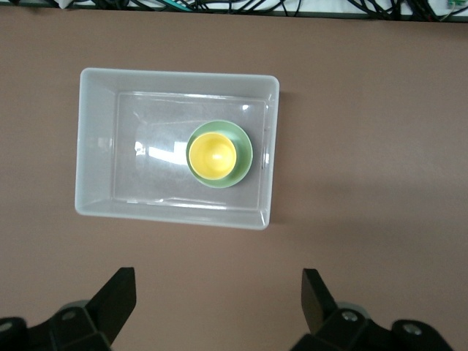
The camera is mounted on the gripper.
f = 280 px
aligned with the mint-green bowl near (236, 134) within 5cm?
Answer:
No.
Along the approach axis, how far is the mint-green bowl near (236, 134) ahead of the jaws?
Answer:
That'd be 34.5cm.
